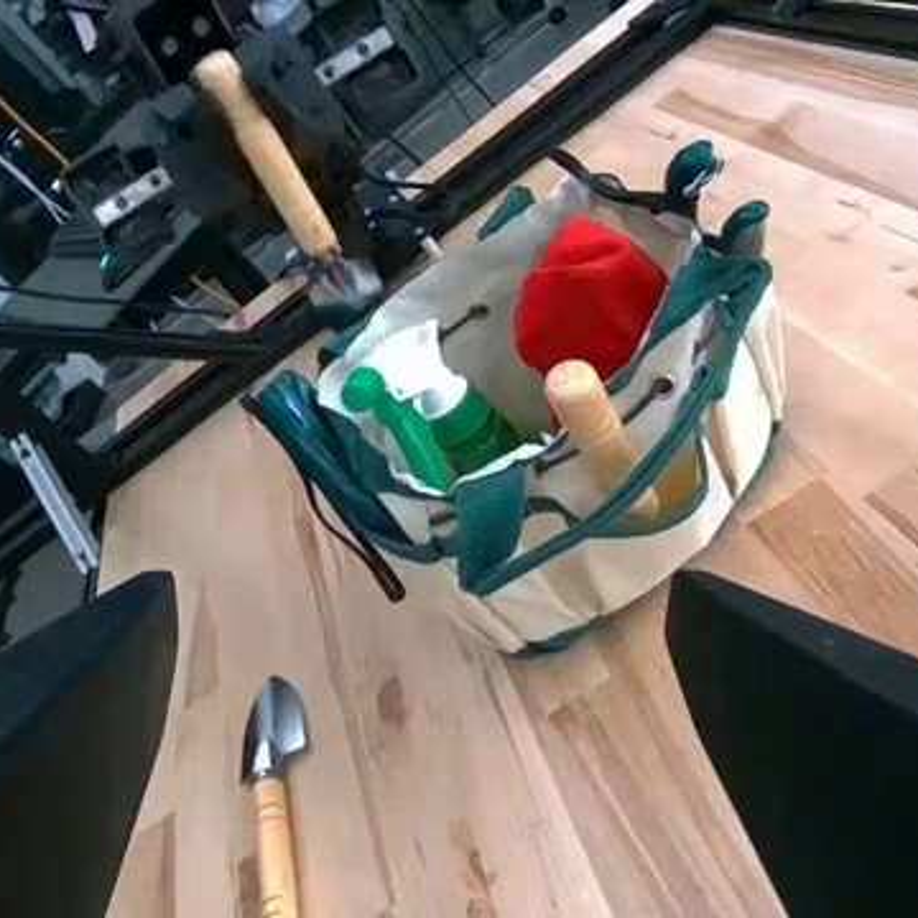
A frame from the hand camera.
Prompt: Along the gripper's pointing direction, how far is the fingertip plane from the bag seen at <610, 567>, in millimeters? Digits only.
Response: 204

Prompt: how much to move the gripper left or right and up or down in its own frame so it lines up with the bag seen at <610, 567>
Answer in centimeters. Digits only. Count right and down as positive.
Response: (9.1, 10.4)

